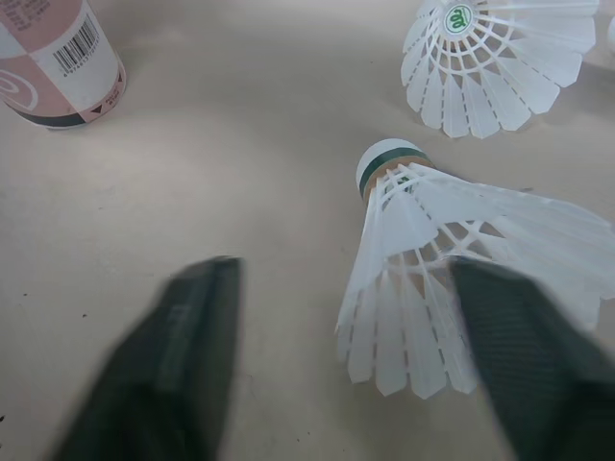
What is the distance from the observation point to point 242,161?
0.521 ft

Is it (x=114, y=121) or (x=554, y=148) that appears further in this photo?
(x=114, y=121)

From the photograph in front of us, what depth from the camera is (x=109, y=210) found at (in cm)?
15.9

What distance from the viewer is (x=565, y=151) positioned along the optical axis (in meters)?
0.14

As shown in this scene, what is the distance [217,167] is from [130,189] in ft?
0.13

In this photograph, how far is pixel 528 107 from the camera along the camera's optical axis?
14.9 cm

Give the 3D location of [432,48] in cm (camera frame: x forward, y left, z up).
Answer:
(17.3, -5.7, 8.4)

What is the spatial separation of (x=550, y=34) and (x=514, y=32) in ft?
0.05

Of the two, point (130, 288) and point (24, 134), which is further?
point (24, 134)

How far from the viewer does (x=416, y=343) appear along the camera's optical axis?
0.357ft

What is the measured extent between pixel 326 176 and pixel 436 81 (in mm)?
67

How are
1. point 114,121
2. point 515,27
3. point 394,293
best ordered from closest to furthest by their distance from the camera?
1. point 394,293
2. point 515,27
3. point 114,121

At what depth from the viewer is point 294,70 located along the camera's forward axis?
186 mm

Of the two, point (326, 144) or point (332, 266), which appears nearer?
point (332, 266)

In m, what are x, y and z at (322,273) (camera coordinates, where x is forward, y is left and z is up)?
(0.126, -0.004, -0.014)

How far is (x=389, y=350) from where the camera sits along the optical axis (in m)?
0.11

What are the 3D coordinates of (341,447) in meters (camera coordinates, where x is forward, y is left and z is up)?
(0.098, -0.009, -0.057)

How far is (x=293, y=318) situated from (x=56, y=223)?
11.6 centimetres

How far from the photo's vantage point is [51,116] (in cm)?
18.6

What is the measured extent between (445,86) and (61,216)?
176 mm

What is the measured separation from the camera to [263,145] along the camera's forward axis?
0.16 meters

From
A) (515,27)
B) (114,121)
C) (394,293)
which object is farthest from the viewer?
(114,121)

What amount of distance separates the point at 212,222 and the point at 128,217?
39 millimetres
